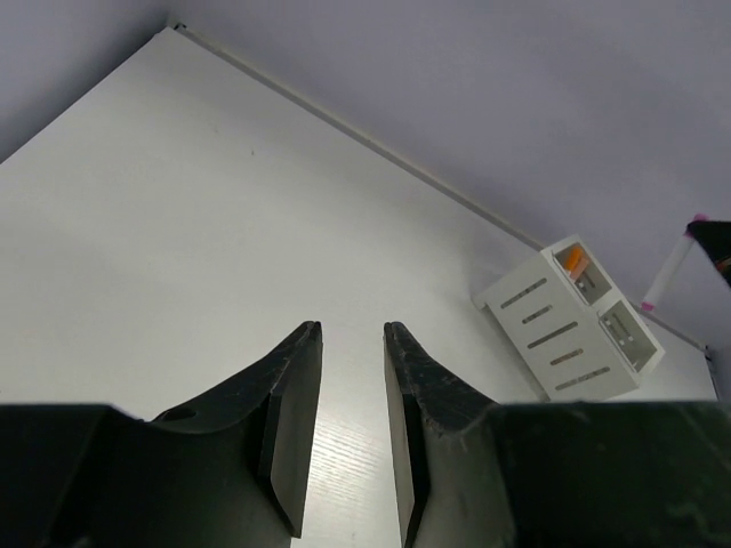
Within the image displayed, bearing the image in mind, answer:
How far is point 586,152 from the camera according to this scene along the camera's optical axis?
659 millimetres

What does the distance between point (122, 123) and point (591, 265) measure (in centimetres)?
58.8

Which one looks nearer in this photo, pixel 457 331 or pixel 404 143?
pixel 457 331

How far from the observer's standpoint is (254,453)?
6.7 cm

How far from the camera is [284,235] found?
0.52 meters

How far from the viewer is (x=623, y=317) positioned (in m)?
0.57

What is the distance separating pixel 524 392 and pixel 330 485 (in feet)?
0.98

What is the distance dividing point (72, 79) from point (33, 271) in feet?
0.78

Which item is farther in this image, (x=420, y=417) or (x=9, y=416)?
(x=420, y=417)

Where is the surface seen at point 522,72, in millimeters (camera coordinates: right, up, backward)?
(206, 278, -593)

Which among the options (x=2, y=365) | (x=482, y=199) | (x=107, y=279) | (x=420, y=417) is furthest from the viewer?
(x=482, y=199)

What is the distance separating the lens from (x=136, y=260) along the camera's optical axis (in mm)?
419

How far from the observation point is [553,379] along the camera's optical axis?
56.8 cm

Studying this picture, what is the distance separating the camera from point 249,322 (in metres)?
0.45

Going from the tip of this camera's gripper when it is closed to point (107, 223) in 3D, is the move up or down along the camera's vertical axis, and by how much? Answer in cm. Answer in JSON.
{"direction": "up", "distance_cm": 7.1}

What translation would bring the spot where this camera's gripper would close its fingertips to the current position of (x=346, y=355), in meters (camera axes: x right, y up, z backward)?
(-0.018, -0.064, -0.331)

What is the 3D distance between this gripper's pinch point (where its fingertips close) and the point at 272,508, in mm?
76

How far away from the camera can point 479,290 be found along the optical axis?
2.098 feet

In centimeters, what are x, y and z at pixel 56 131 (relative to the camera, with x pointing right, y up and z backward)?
(-31.4, 15.0, -44.4)

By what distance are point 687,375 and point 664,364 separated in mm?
67

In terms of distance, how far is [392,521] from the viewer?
1.366ft

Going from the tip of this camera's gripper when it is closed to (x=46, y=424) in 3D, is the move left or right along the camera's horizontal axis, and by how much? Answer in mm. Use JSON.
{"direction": "left", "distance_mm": 19}

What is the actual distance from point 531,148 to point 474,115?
0.338 feet

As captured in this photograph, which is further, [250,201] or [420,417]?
[250,201]

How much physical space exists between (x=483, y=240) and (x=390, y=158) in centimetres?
19.7

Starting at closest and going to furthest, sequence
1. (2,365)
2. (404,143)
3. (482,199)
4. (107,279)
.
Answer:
(2,365) → (107,279) → (404,143) → (482,199)

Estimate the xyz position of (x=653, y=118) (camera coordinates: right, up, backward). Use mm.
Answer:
(388, 221, -601)
